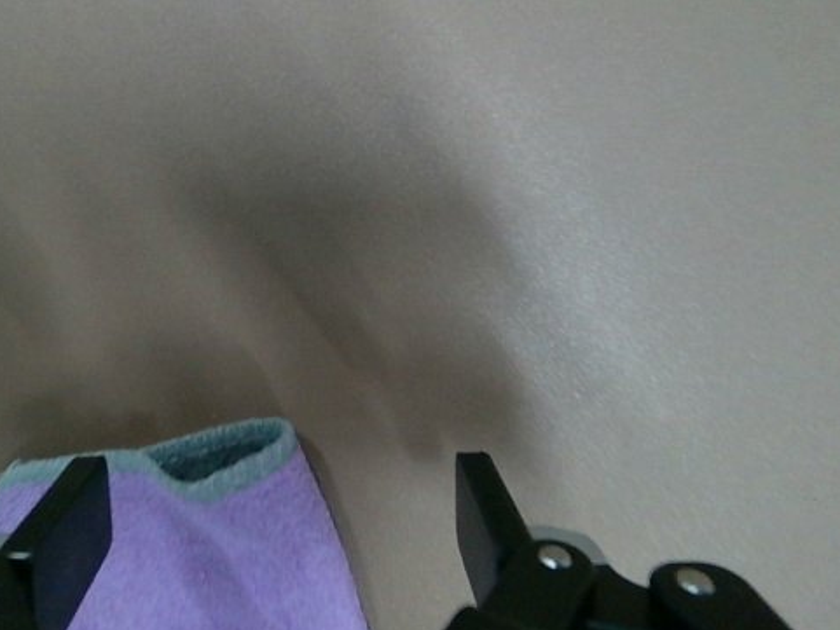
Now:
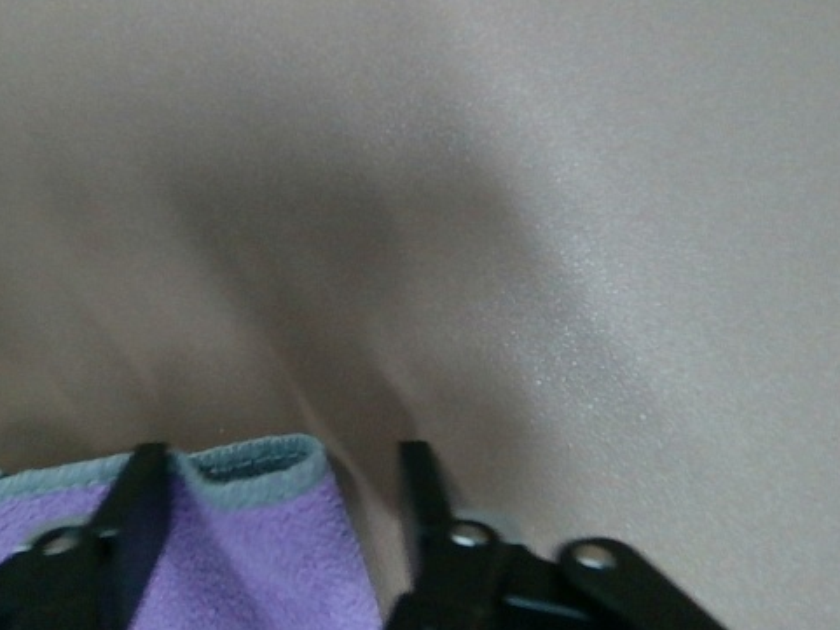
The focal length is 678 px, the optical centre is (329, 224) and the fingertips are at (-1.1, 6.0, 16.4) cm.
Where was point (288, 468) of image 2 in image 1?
[261, 450]
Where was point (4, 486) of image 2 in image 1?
[15, 473]
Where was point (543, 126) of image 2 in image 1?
[511, 134]
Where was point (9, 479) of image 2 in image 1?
[20, 467]
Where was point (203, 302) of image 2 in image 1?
[208, 294]
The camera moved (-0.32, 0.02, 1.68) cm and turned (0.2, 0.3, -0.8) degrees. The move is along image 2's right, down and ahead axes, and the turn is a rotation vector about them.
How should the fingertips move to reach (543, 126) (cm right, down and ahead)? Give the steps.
Same point in image 1: (511, 134)
Lens distortion: small
With the camera's turn undone = (511, 134) rotated by (-0.2, -0.3, 0.8) degrees = (508, 139)
Shift in x = 508 − 543 = -35 px
Pixels from centre = 508 − 329 = 179 px
Depth = (focal length × move right − pixels from centre × move ahead) ÷ shift = (678 × (-0.32) − 179 × 1.68) ÷ (-35) = (-216.96 − 300.72) ÷ (-35) = -517.68 ÷ (-35) = 14.8 cm
Right of the camera = (x − centre x) × depth ÷ focal length = (543 − 329) × 14.8 ÷ 678 = 4.7 cm
Down from the camera = (y − centre y) × depth ÷ focal length = (126 − 224) × 14.8 ÷ 678 = -2.1 cm
From the fingertips = (right, down, depth) − fingertips = (4.7, -2.1, 14.8) − (-1.1, 6.0, 16.4) = (5.8, -8.1, -1.6) cm
Would closing now pinch that exact spot? no
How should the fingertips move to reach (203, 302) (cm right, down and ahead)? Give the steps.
Same point in image 1: (208, 294)
Lens distortion: small
With the camera's turn undone = (208, 294) rotated by (-0.2, -0.3, 0.8) degrees = (203, 295)
Shift in y = 295 − 302 = -7 px, too small to triangulate
Estimated depth ≈ 15.4 cm
Right of the camera = (x − centre x) × depth ÷ focal length = (203 − 329) × 15.4 ÷ 678 = -2.9 cm
Down from the camera = (y − centre y) × depth ÷ focal length = (302 − 224) × 15.4 ÷ 678 = 1.8 cm
From the fingertips = (right, down, depth) − fingertips = (-2.9, 1.8, 15.4) − (-1.1, 6.0, 16.4) = (-1.8, -4.2, -1.0) cm
Would closing now pinch that exact spot? no
